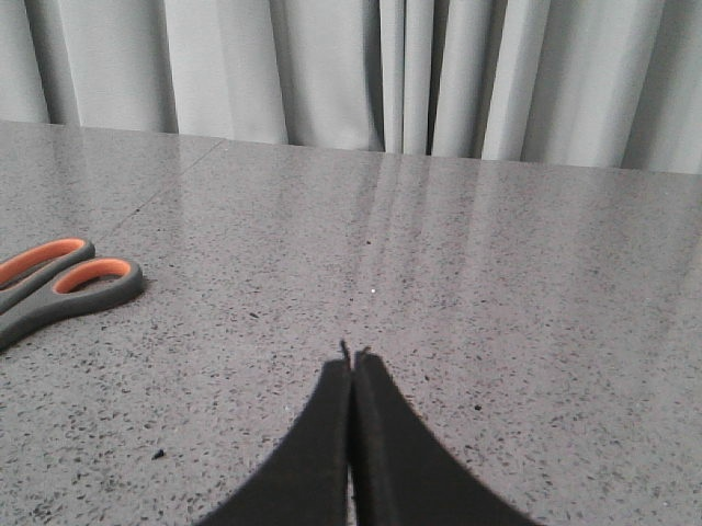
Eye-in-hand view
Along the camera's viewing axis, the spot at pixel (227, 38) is 586 millimeters out.
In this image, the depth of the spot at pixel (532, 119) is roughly 633 millimeters.
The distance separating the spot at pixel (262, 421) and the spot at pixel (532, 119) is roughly 529 millimeters.
